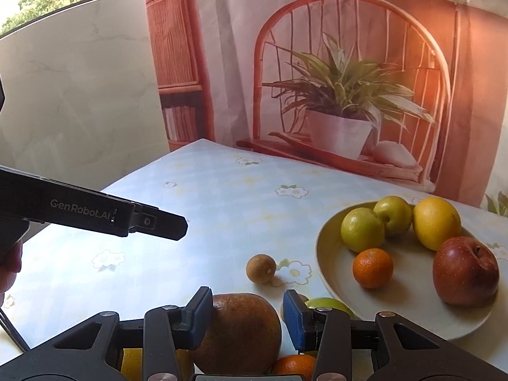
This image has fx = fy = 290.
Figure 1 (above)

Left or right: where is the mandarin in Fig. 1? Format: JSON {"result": "right"}
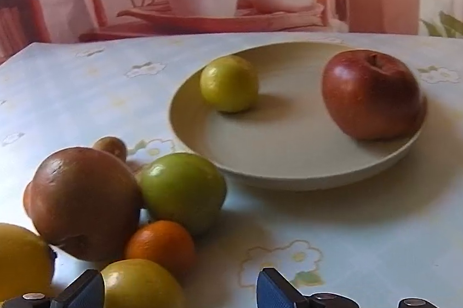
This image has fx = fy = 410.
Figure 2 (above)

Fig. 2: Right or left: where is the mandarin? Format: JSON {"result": "left"}
